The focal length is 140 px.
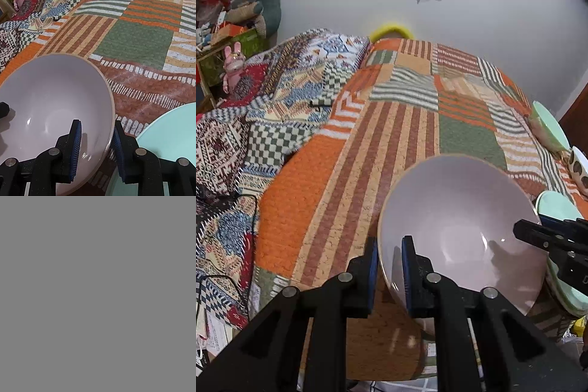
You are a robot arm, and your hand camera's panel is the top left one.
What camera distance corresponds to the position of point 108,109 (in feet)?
0.365

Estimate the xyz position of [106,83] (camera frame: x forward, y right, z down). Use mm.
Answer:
(119, 7, -12)

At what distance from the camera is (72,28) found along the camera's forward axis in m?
0.258

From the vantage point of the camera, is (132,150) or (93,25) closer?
(132,150)

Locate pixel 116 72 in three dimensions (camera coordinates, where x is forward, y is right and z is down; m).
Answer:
(0.185, 0.024, -0.034)

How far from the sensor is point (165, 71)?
0.545 ft

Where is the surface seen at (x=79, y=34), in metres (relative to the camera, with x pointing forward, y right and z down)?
(0.243, -0.033, -0.116)

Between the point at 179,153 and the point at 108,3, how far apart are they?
1.043ft

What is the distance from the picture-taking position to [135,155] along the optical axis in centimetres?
7.4

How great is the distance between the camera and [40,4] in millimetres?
545

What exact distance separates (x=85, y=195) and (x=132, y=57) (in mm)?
181

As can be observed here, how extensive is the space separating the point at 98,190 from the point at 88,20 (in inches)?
11.13

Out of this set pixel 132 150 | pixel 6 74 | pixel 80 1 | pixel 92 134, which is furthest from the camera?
pixel 80 1

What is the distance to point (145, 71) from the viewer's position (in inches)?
6.85

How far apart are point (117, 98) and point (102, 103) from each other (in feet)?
0.165

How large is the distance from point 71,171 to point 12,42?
0.591 metres

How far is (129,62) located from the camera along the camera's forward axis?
0.615 feet

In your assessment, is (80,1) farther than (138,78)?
Yes

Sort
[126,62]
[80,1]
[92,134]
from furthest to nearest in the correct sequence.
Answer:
[80,1]
[126,62]
[92,134]

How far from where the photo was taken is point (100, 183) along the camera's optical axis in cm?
12.4

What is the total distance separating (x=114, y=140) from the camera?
9.8 cm

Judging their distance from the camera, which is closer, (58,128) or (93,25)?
(58,128)

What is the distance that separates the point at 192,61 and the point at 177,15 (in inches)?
4.98
